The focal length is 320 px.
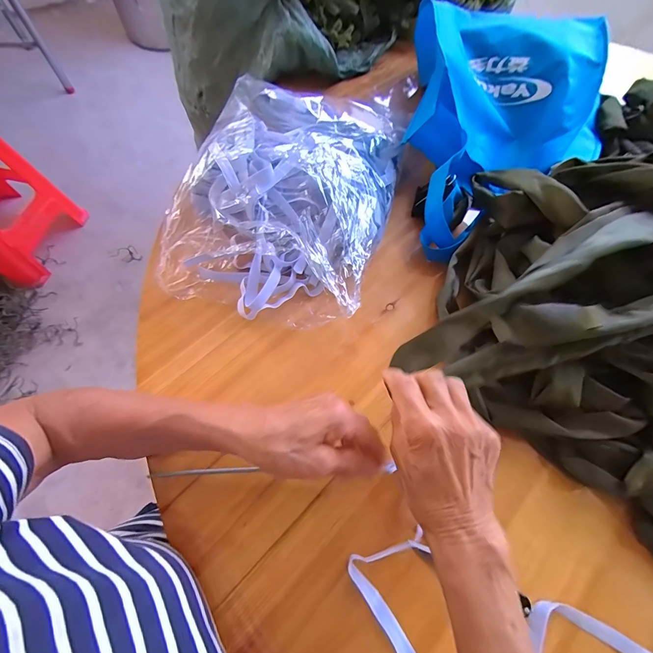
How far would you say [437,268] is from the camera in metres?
0.408

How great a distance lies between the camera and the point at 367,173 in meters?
0.376

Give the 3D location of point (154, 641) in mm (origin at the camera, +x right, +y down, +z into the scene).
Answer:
(-102, 187, 192)

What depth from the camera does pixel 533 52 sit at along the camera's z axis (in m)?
0.459

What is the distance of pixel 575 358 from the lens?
0.965 ft

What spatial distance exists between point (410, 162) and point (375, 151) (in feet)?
0.278

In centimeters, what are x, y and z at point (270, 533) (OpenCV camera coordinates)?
(-5.0, 18.4, 28.7)

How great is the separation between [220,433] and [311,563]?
151 mm

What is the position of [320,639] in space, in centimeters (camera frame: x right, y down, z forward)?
(-0.5, 25.2, 25.9)

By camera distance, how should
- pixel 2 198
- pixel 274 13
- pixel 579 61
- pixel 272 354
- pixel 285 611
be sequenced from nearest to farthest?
pixel 285 611 → pixel 272 354 → pixel 579 61 → pixel 274 13 → pixel 2 198

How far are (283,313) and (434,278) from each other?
0.193 meters

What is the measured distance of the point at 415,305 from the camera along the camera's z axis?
0.387 meters

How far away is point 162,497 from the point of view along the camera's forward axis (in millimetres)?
295

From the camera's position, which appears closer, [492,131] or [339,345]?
[339,345]

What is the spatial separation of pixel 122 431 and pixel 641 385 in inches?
18.39

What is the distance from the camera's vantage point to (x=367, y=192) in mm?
367

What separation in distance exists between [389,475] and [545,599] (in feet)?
0.524

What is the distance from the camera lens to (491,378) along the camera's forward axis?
29.5 cm

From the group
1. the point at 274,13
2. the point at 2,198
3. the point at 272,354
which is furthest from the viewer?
the point at 2,198

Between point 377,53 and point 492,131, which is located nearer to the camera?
point 492,131

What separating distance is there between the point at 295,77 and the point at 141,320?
47.2 centimetres

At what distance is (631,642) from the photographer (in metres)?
0.265

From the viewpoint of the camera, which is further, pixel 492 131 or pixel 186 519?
pixel 492 131
